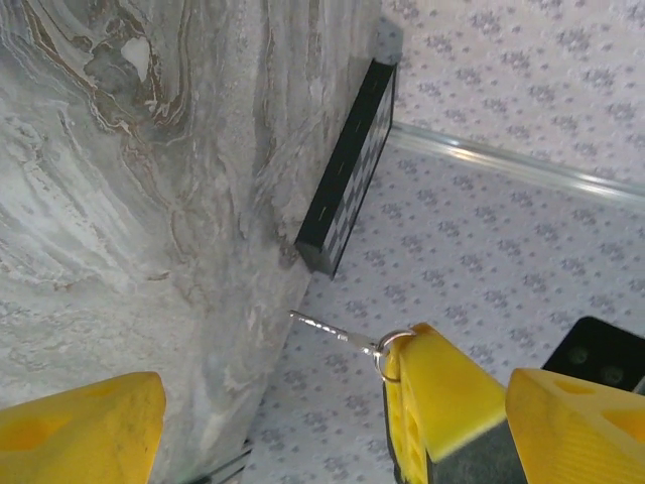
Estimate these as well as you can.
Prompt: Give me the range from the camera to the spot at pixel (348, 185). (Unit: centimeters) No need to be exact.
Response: Approximately 61 centimeters.

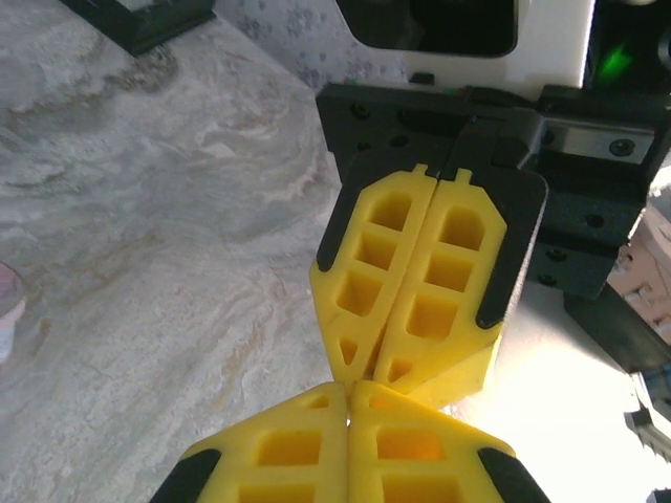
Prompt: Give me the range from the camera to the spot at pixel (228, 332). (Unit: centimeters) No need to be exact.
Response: Approximately 32 centimeters.

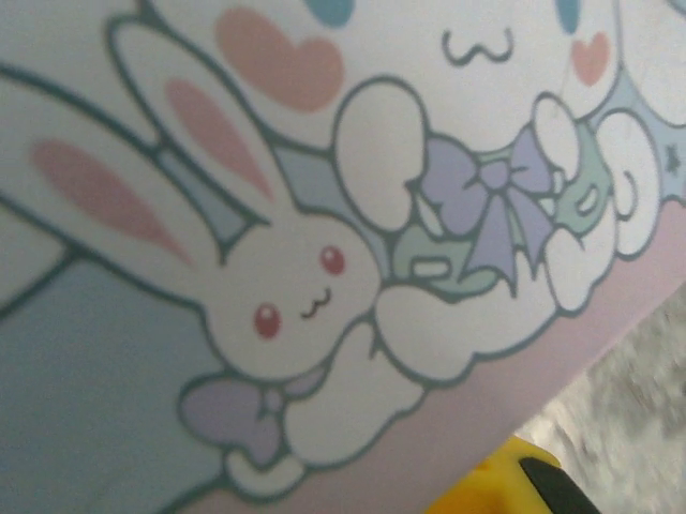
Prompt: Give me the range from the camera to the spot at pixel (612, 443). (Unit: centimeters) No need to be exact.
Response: Approximately 30 centimeters.

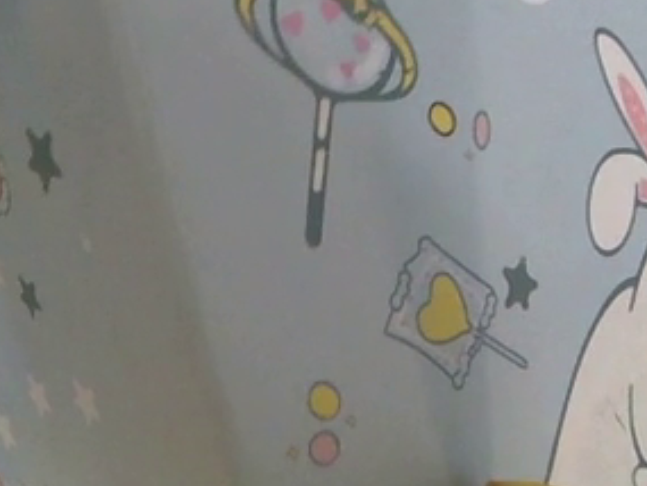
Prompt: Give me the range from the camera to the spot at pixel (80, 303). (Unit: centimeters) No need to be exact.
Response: Approximately 9 centimeters.

